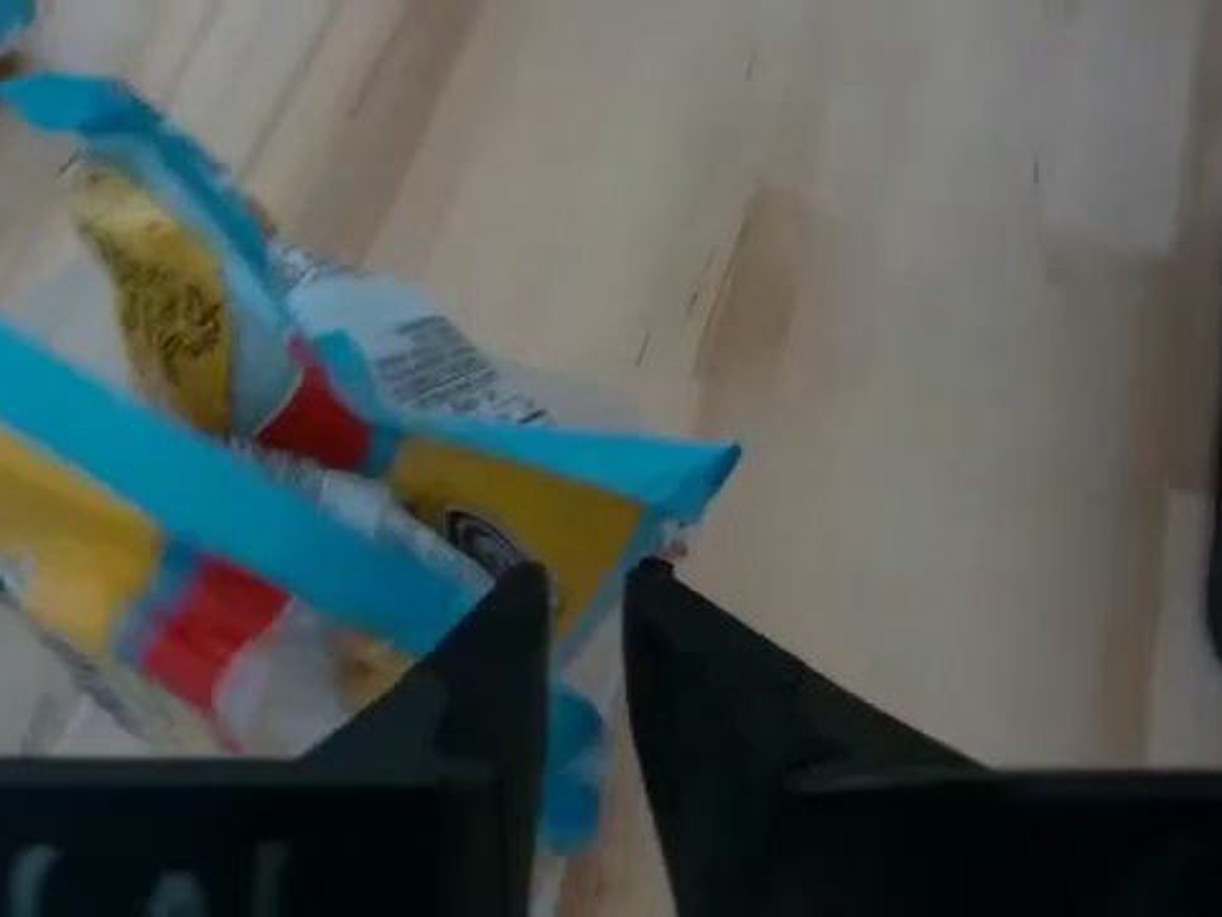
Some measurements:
[INFO] the yellow label located at (164, 266) actual length (cm): 4
[INFO] depth at the blue-edged yellow crinkly noodle packet located at (299, 355) (cm): 11
[INFO] the blue-edged yellow crinkly noodle packet located at (299, 355) distance from the yellow label located at (164, 266) (cm): 2
